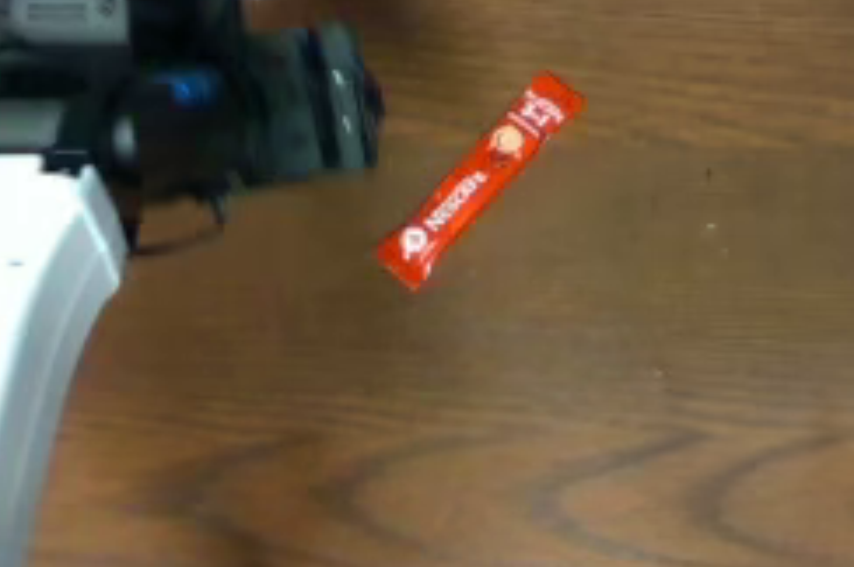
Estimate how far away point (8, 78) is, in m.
0.541
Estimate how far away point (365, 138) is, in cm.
72.2
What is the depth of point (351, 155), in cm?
72.0
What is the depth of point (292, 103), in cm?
70.3
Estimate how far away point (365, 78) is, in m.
0.764
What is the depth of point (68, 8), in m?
0.590
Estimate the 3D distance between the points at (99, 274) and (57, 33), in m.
0.109
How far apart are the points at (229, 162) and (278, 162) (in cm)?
2.5
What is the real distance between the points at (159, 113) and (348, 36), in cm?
15.4
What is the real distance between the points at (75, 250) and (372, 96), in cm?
28.1
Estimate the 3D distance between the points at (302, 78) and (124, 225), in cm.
16.1
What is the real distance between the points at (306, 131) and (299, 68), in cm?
2.8
